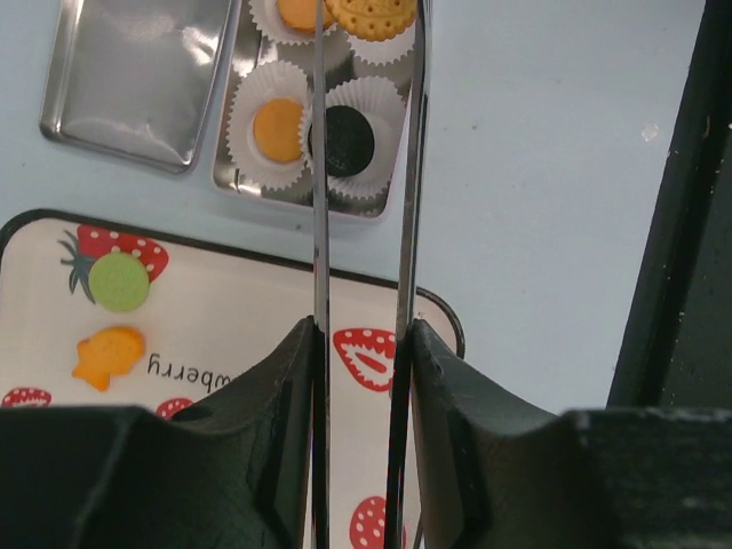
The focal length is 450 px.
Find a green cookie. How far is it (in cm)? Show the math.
Location: (118, 275)
Endpoints: (89, 282), (149, 282)
Apparent size = 149 - 89 = 60 px
Real size: about 4.5 cm
Distance = focal length * real size / apparent size = 450 * 4.5 / 60 = 33.8 cm
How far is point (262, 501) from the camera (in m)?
0.072
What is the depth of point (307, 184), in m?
0.300
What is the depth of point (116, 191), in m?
0.334
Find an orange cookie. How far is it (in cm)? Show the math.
Location: (278, 119)
Endpoints: (276, 161), (278, 98)
Apparent size = sqrt((278 - 276)^2 + (161 - 98)^2) = 63 px
Real size: about 4.3 cm
Distance = focal length * real size / apparent size = 450 * 4.3 / 63 = 30.7 cm
